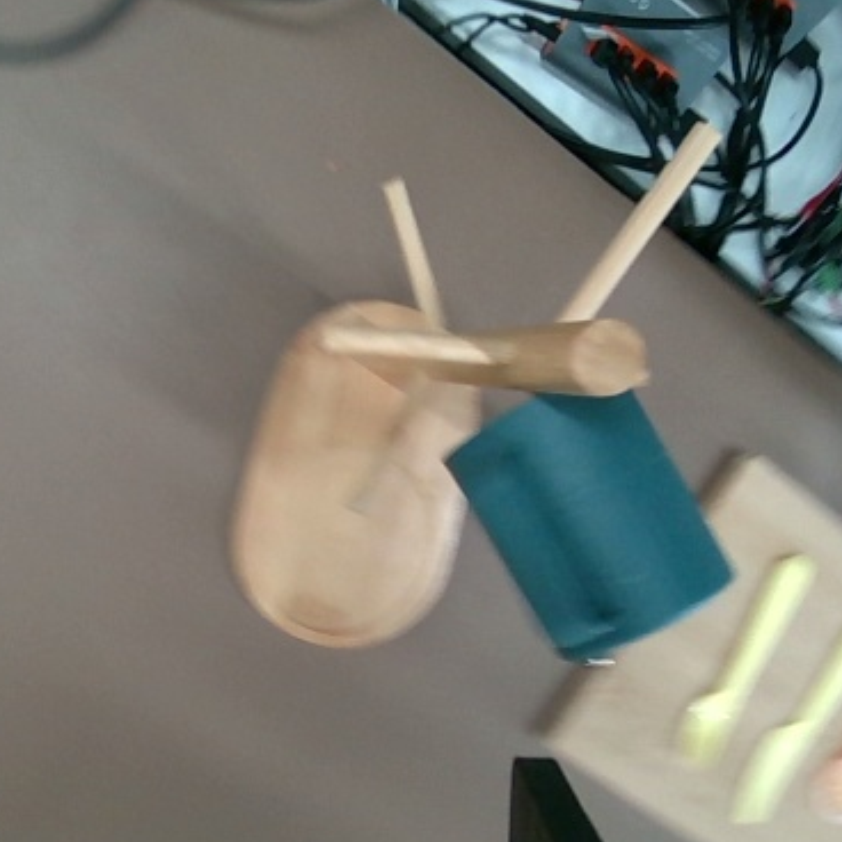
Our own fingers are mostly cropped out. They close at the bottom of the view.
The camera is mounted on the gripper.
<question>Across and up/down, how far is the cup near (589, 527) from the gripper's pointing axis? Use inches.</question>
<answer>right 4.3 inches; up 1.2 inches</answer>
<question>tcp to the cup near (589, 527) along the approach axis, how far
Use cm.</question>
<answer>15.0 centimetres</answer>
